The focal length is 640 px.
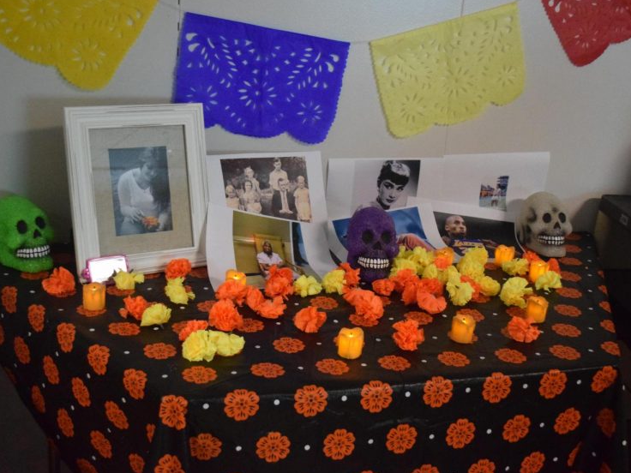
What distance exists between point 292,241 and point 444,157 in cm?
43

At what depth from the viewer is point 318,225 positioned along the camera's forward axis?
1411 millimetres

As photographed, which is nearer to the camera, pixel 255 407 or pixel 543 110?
pixel 255 407

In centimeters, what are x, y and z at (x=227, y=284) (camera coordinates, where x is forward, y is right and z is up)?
(113, -16, -9)

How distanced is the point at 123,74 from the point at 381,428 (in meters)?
0.85

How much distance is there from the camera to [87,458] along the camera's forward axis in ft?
3.49

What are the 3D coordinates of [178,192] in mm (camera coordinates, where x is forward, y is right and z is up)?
(1275, -272, 88)

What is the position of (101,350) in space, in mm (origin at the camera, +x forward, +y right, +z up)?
(969, -323, -172)

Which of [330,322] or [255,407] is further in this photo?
[330,322]

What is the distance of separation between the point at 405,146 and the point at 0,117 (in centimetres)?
85

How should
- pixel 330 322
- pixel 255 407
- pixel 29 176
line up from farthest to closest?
pixel 29 176 → pixel 330 322 → pixel 255 407

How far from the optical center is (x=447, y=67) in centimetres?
144

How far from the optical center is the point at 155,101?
1324mm

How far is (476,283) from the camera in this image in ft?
4.00

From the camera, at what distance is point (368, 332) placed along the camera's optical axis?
3.50 ft

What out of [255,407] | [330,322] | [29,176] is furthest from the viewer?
[29,176]

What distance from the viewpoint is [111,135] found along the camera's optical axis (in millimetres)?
1198

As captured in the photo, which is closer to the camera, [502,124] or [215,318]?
[215,318]

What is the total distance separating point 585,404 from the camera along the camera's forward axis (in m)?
1.01

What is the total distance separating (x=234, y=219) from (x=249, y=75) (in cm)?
31

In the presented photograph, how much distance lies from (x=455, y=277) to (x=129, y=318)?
1.96ft

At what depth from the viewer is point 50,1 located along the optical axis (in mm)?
1204

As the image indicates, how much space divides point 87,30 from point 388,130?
66 centimetres
